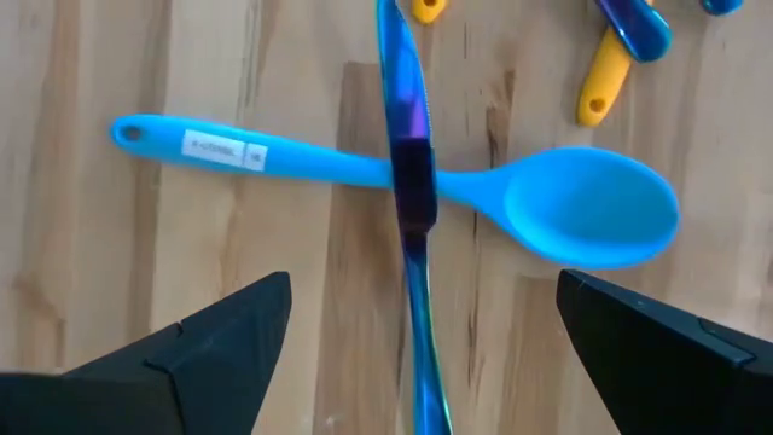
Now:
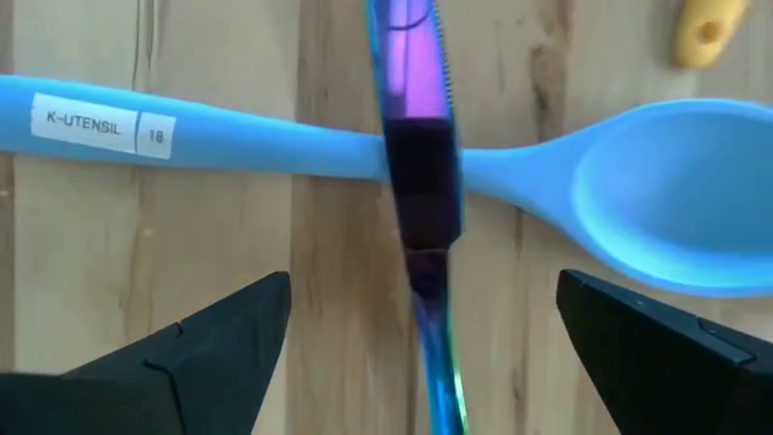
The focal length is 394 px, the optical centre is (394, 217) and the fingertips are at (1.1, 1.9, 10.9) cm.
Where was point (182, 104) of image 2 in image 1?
[271, 138]
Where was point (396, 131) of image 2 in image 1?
[397, 146]
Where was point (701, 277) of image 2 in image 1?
[587, 257]
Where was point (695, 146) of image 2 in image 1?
[582, 177]
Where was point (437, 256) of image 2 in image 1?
[421, 236]
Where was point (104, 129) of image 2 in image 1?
[225, 152]
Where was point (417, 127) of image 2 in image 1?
[409, 143]
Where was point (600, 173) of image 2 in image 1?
[527, 191]
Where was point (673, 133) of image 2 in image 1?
[572, 168]
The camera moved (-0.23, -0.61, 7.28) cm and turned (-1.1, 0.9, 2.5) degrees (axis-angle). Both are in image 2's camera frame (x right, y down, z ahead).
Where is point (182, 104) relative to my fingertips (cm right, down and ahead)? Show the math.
In image 1: (271, 138)
Lens distortion: small
Corrected for the turn = (271, 138) rotated by (1.1, -0.9, -2.5) degrees = (260, 135)
Disparity in x = 260 - 182 = 78 px
Pixels from centre = 260 - 394 = -134 px
Depth = (focal length × move right - pixels from centre × move ahead) / disparity = (394 × (-0.23) - (-134) × 7.28) / 78 = (-90.62 - (-975.52)) / 78 = 884.9 / 78 = 11.3 cm
Right of the camera = (x - centre x) × depth / focal length = (182 - 394) × 11.3 / 394 = -6.1 cm
Down from the camera = (y - centre y) × depth / focal length = (104 - 217) × 11.3 / 394 = -3.2 cm
Offset = (right, down, depth) - fingertips = (-6.1, -3.2, 11.3) - (1.1, 1.9, 10.9) = (-7.2, -5.1, 0.4) cm
Would the fingertips close on that exact spot? no
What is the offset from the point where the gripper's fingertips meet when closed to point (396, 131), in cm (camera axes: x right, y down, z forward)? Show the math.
In image 1: (397, 146)
Lens distortion: small
Corrected for the turn = (397, 146) rotated by (1.1, -0.9, -2.5) degrees = (388, 138)
Disparity in x = 388 - 396 = -8 px, too small to triangulate
Depth by eye ≈ 10.3 cm
Right of the camera = (x - centre x) × depth / focal length = (396 - 394) × 10.3 / 394 = 0.1 cm
Down from the camera = (y - centre y) × depth / focal length = (131 - 217) × 10.3 / 394 = -2.2 cm
Offset = (right, down, depth) - fingertips = (0.1, -2.2, 10.3) - (1.1, 1.9, 10.9) = (-1.0, -4.1, -0.6) cm
Would the fingertips close on that exact spot? no
